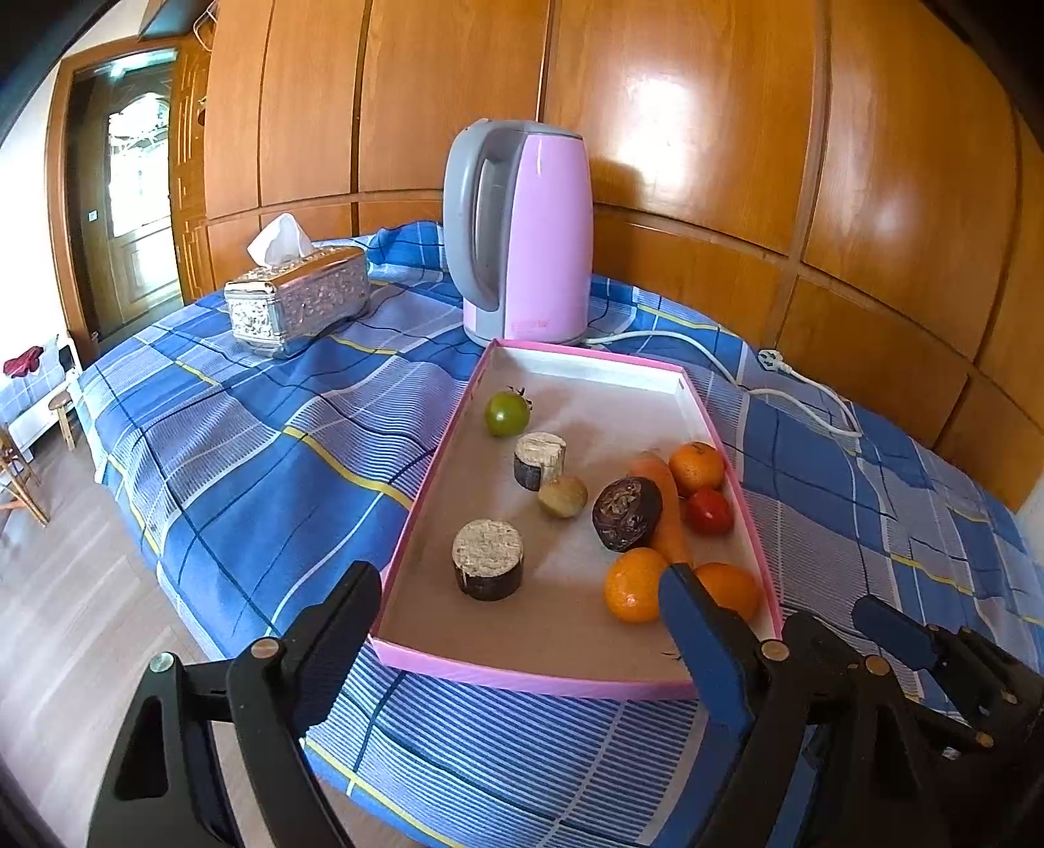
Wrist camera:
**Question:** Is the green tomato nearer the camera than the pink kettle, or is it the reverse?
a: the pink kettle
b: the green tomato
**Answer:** b

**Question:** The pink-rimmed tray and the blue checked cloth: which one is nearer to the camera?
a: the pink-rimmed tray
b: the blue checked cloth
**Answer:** a

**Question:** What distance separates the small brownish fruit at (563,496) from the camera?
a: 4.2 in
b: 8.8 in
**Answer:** b

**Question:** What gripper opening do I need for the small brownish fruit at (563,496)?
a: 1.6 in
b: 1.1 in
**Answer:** b

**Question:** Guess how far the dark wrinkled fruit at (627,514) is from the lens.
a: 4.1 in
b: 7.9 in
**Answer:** b

